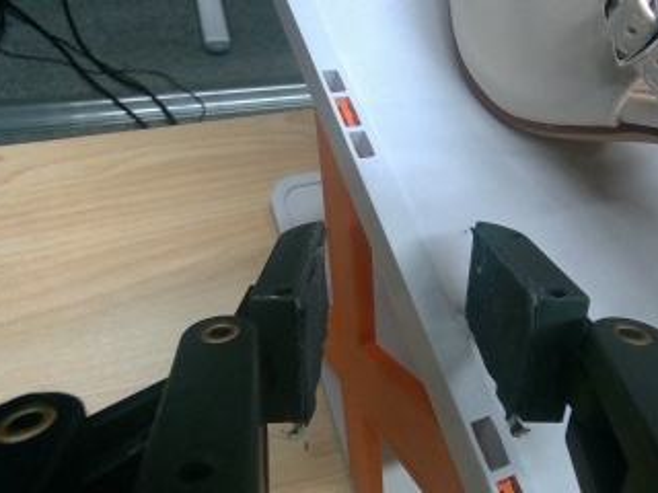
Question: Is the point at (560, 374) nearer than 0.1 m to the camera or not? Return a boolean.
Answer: true

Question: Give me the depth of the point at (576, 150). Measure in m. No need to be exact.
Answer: Looks like 0.14 m.

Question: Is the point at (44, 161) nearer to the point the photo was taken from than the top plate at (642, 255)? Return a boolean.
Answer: false

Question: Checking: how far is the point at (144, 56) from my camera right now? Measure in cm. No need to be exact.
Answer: About 125 cm from the camera.

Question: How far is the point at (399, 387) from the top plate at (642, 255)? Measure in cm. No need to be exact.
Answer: Around 8 cm, point to point.

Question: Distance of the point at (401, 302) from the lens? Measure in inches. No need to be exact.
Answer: The depth is 4 in.

